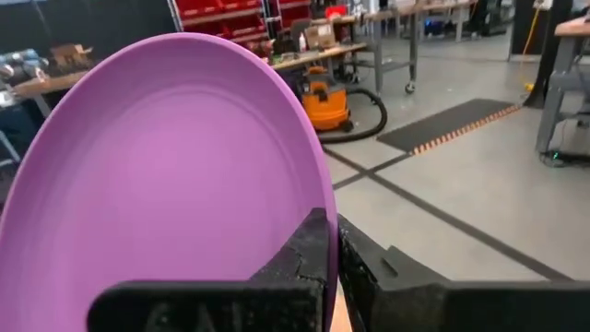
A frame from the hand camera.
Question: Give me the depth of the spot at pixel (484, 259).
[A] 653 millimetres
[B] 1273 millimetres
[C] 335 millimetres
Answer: [B] 1273 millimetres

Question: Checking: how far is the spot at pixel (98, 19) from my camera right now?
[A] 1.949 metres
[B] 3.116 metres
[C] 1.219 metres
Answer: [B] 3.116 metres

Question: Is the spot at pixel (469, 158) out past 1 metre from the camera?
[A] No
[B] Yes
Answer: [B] Yes

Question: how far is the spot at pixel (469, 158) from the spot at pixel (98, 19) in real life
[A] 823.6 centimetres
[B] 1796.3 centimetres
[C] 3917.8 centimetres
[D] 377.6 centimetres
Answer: [D] 377.6 centimetres

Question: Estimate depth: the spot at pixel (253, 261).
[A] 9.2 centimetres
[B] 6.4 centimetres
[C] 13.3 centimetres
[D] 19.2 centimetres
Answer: [C] 13.3 centimetres

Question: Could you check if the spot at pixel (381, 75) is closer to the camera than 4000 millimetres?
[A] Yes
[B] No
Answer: [A] Yes

